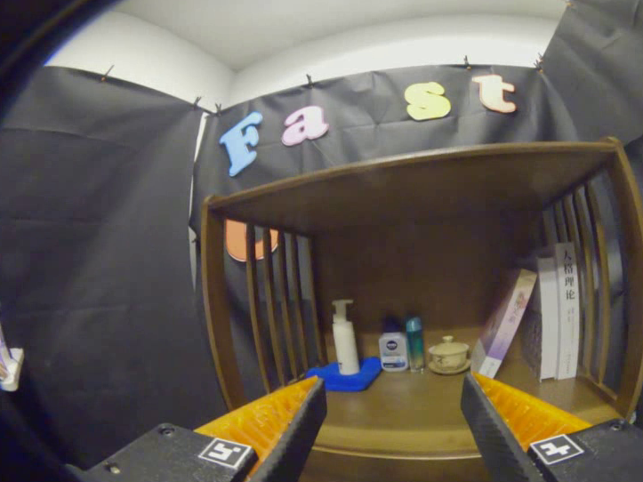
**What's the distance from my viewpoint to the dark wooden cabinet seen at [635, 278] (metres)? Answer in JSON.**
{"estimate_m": 0.154}

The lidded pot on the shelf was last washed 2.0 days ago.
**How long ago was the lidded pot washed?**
It was last washed 2.0 days ago.

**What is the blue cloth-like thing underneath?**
The blue cloth-like thing is under the white pump bottle.

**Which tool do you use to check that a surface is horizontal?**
A spirit level

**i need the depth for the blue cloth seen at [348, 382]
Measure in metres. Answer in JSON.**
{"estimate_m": 0.472}

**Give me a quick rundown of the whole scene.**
A brown wooden shelf unit with slatted sides stands in front of black sheeting, with colorful foam letters stuck up around it. Inside are a few bottles, a small lidded pot and some books. Two orange gripper fingers with black-and-white markers reach in from the bottom.

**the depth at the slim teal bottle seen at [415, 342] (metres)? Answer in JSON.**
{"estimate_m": 0.534}

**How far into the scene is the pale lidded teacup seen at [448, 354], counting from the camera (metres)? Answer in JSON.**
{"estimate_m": 0.455}

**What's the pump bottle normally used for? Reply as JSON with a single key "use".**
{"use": "dispensing liquid such as soap or lotion"}

